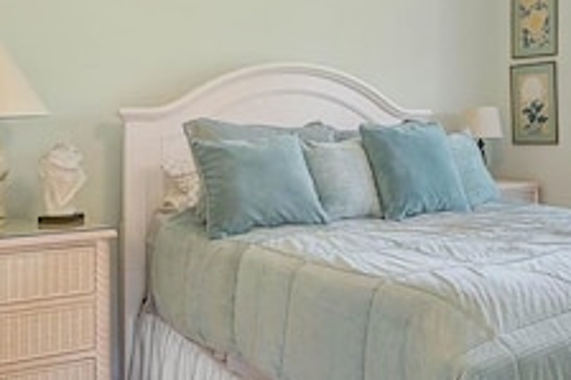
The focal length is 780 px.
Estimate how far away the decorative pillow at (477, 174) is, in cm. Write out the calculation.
Opposite edges: (460, 132), (486, 205)
Physical span ≈ 35.6 cm
Span in pixels = sqrt((486 - 460)^2 + (205 - 132)^2) = 77 px
Distance from the camera = focal length * physical span / span in pixels = 780 * 35.6 / 77 = 360.6 cm
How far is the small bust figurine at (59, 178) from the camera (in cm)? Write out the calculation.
Opposite edges: (62, 142), (63, 221)
Physical span ≈ 29.9 cm
Span in pixels = sqrt((63 - 62)^2 + (221 - 142)^2) = 79 px
Distance from the camera = focal length * physical span / span in pixels = 780 * 29.9 / 79 = 295.2 cm
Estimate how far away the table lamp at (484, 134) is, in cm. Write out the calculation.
Opposite edges: (473, 108), (498, 141)
Physical span ≈ 24.0 cm
Span in pixels = sqrt((498 - 473)^2 + (141 - 108)^2) = 41 px
Distance from the camera = focal length * physical span / span in pixels = 780 * 24.0 / 41 = 456.6 cm
